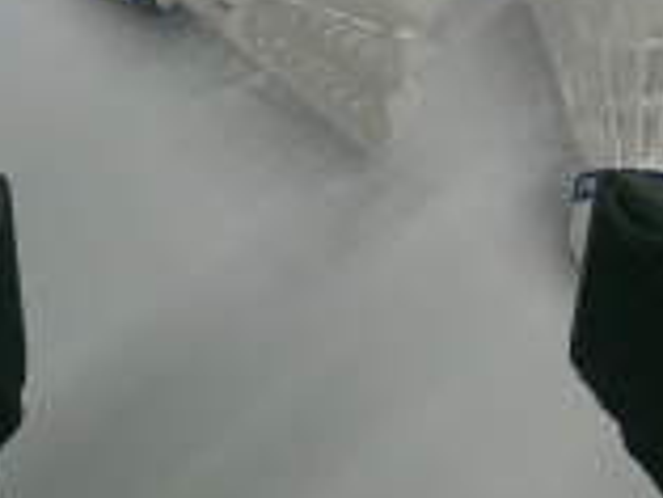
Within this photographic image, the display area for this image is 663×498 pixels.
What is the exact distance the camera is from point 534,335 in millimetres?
202

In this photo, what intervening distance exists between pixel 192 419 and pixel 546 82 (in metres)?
0.121

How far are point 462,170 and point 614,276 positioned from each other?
0.378 feet

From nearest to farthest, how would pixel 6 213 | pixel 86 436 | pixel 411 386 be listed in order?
pixel 6 213 < pixel 86 436 < pixel 411 386

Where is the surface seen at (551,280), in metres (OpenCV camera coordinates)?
(0.048, 0.007, 0.208)

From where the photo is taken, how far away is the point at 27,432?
16.3 centimetres

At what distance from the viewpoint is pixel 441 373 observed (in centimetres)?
19.2

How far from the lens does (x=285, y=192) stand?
19.8 cm

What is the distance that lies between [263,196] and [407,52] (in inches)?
1.88

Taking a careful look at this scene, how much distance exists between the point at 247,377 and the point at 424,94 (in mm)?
82

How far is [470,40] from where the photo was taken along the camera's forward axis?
9.01 inches

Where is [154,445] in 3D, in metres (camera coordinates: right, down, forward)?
(-0.034, 0.037, 0.169)

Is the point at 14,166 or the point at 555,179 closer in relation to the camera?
the point at 14,166

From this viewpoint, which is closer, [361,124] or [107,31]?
[361,124]

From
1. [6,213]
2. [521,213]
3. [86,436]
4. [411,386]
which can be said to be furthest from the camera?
[521,213]

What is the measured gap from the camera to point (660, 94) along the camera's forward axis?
0.191m

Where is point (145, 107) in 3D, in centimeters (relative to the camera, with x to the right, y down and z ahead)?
(-4.1, -3.1, 19.7)

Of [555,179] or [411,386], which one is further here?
[555,179]

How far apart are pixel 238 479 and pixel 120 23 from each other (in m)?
0.104

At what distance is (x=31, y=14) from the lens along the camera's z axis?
198 mm

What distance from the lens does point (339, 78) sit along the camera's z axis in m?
0.173

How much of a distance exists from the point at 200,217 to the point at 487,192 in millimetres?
67

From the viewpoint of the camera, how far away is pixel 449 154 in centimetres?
21.4
